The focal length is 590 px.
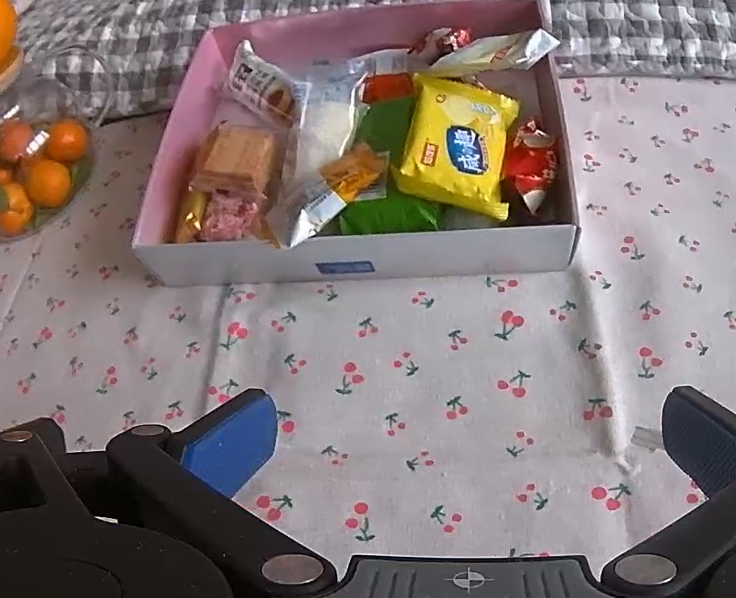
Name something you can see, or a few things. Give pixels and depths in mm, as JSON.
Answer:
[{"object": "pink-lined white box", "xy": [356, 255], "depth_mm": 325}, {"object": "yellow packet", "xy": [458, 150], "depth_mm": 308}]

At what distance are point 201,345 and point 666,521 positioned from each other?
262 mm

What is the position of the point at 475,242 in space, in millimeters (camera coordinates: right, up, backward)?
(56, 29, -309)

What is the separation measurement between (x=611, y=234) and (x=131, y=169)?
0.376m

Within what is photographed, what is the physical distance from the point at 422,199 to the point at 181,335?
0.164 meters

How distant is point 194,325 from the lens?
0.354 meters

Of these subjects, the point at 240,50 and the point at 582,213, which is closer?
the point at 582,213

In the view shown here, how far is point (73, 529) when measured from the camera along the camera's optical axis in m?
0.065

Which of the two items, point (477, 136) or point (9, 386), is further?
point (9, 386)

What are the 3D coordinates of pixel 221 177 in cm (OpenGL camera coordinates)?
(-8.9, 7.0, -34.8)

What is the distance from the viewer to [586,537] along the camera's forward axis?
236mm

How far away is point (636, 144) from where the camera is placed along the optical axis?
385mm

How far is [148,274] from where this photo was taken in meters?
0.391

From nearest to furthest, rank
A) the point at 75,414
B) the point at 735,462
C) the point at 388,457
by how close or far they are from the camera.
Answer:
the point at 735,462, the point at 388,457, the point at 75,414

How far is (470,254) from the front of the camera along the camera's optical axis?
1.042 ft

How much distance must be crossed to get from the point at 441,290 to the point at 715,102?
0.272 meters

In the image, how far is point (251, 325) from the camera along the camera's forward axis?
0.343 m

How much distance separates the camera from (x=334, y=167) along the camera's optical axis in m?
0.331
